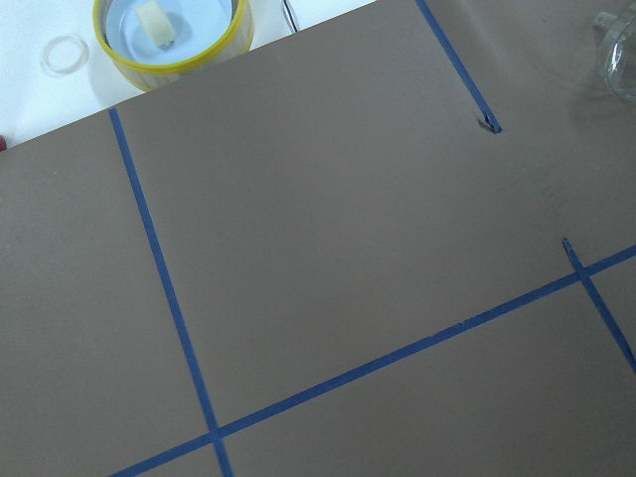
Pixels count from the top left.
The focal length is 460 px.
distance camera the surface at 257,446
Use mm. 448 millimeters
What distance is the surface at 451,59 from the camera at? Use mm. 544 millimeters
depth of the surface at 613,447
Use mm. 429 millimeters
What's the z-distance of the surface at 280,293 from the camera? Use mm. 486 millimeters
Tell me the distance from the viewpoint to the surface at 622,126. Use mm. 510 millimeters
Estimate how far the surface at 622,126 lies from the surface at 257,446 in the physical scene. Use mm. 517 millimeters
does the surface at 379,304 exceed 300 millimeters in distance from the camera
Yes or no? Yes
